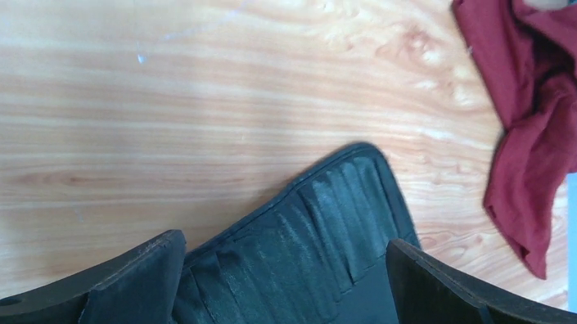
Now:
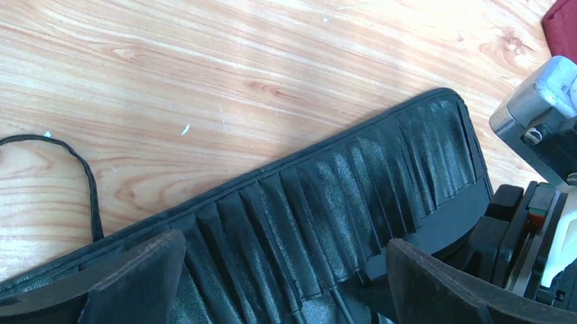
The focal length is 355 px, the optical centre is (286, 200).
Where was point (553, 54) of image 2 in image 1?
[468, 43]
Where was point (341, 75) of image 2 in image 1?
[178, 131]
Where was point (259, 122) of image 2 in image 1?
[48, 229]
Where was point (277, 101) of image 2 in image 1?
[74, 192]
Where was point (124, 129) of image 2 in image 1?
out of view
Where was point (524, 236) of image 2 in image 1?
moved
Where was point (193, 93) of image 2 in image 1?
out of view
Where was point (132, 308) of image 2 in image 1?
on the gripper
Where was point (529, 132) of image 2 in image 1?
moved
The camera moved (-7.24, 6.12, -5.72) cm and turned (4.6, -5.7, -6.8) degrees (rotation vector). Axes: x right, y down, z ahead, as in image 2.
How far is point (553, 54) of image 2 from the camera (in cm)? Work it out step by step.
In image 1: (468, 43)
Lens distortion: small
With the camera's turn undone = (468, 43) rotated by (-4.6, 5.7, 6.8) degrees = (525, 93)
Disparity in y = 93 - 54 = 39 px
Pixels from centre = 93 - 200 = -107 px
Depth = (focal length * move down - pixels from centre * move ahead) / disparity = (355 * 6.12 - (-107) * (-5.72)) / 39 = (2172.6 - 612.04) / 39 = 1560.56 / 39 = 40.0 cm
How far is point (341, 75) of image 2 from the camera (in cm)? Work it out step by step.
In image 1: (178, 131)
Lens distortion: small
With the camera's turn undone = (178, 131) rotated by (-4.6, 5.7, 6.8) degrees = (224, 152)
Disparity in x = 224 - 341 = -117 px
Pixels from centre = 224 - 286 = -62 px
Depth = (focal length * move right - pixels from centre * move ahead) / disparity = (355 * (-7.24) - (-62) * (-5.72)) / (-117) = (-2570.2 - 354.64) / (-117) = -2924.84 / (-117) = 25.0 cm
